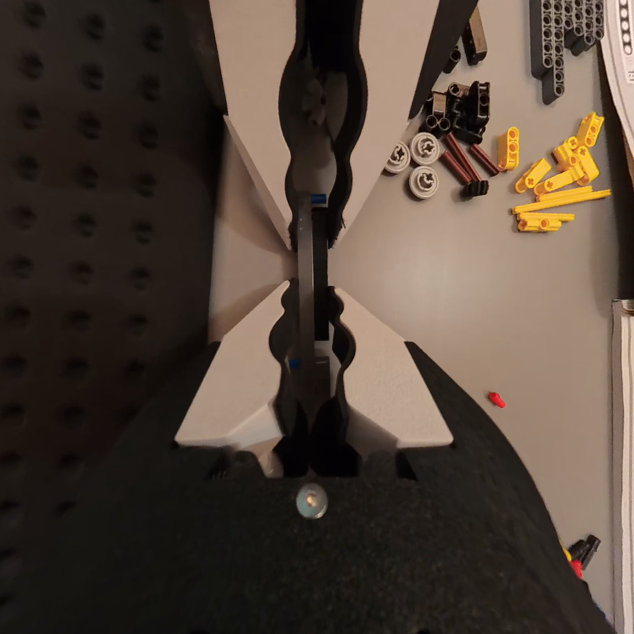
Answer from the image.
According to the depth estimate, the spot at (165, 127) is 12 cm from the camera.
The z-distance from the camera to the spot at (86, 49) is 12 cm.
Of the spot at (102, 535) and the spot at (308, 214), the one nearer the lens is the spot at (102, 535).
